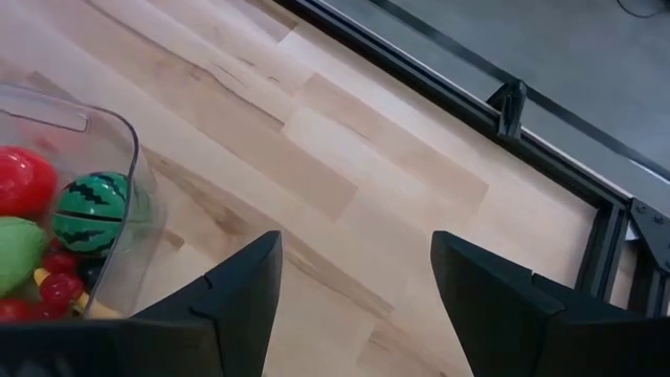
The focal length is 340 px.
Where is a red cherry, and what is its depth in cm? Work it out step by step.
Pixel: (61, 288)
Endpoints: (61, 273), (61, 306)
Size in pixels = 306 - 273 = 33 px
Actual size ~ 2.1 cm
Distance = focal length * actual size / size in pixels = 340 * 2.1 / 33 = 21.6 cm
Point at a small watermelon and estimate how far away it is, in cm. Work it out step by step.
Pixel: (87, 221)
Endpoints: (80, 252), (98, 173)
Size in pixels = sqrt((98 - 80)**2 + (252 - 173)**2) = 81 px
Actual size ~ 5.5 cm
Distance = focal length * actual size / size in pixels = 340 * 5.5 / 81 = 23.1 cm
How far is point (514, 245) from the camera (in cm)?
33.5
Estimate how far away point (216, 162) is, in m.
0.317
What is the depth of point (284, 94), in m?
0.356
